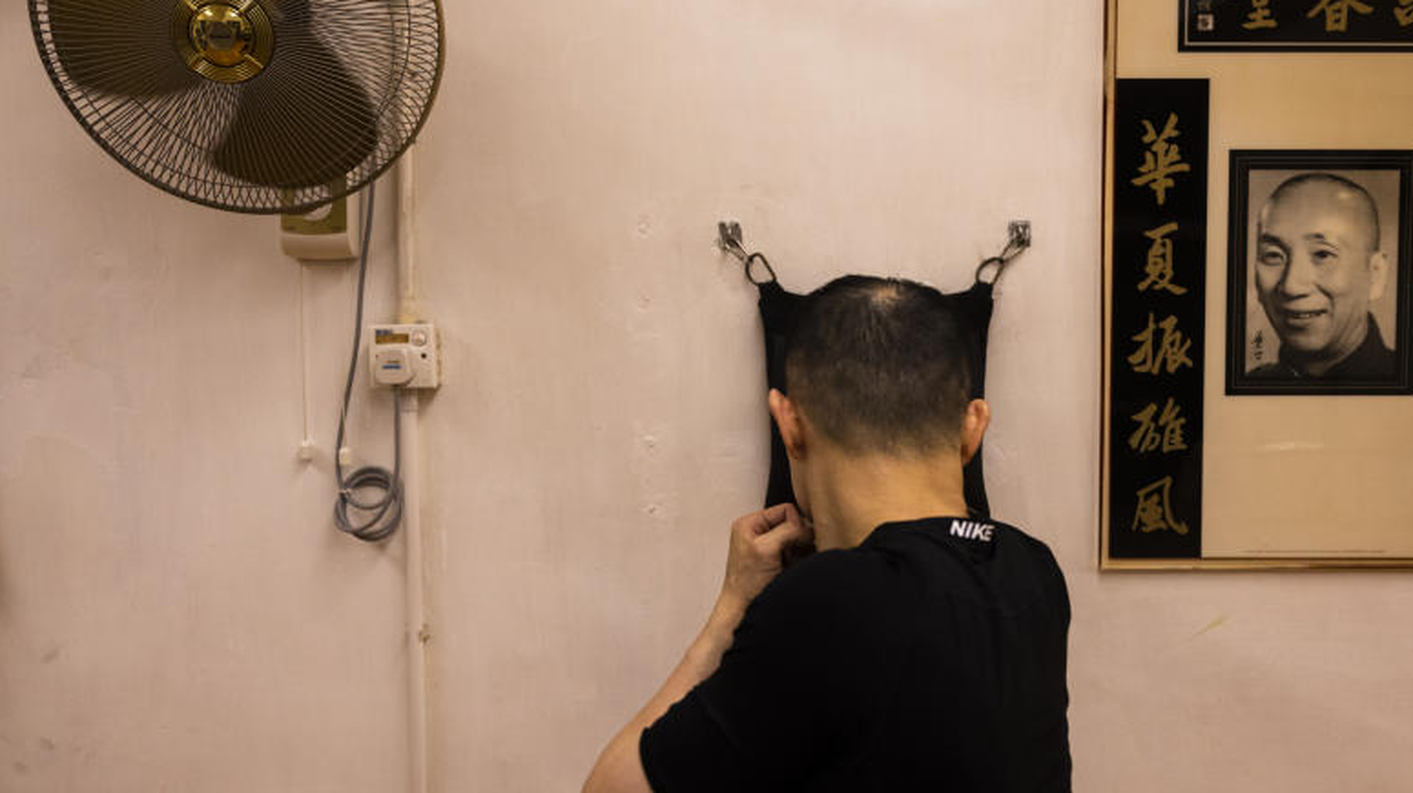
Measured from the camera, the black calligraphy panel at pixel (1156, 319) is one hundred thirty-four centimetres away.
In this photo, of the wall-mounted fan at pixel (234, 13) and the black and white photograph of a man at pixel (1320, 272), the one closer to the camera is the wall-mounted fan.
In this image, the depth of the framed portrait at pixel (1324, 237) is roughly one hundred thirty-four centimetres.
The camera sees pixel (1187, 750) at a depth of one hundred thirty-eight centimetres.
Looking through the camera, the electrical cord at pixel (367, 478) is about one hundred thirty-four centimetres away.
